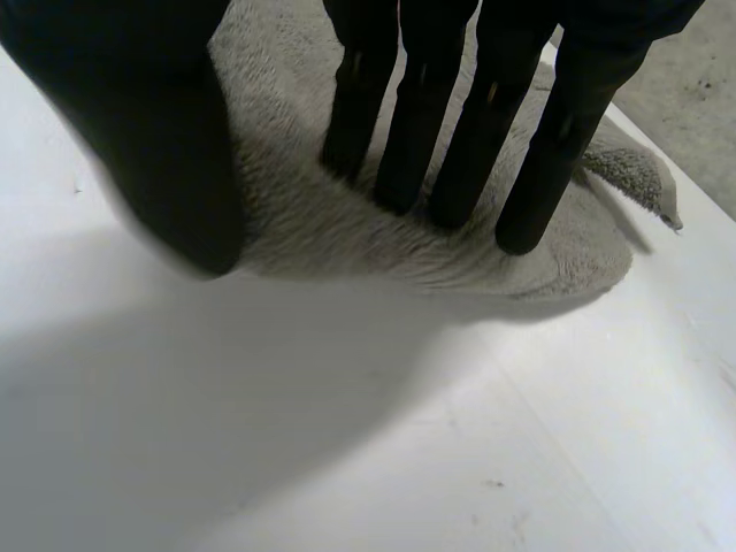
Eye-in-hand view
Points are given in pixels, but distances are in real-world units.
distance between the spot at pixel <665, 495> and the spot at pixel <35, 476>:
0.186 m
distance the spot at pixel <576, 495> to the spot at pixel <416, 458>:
0.058 m
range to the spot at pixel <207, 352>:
0.107 m
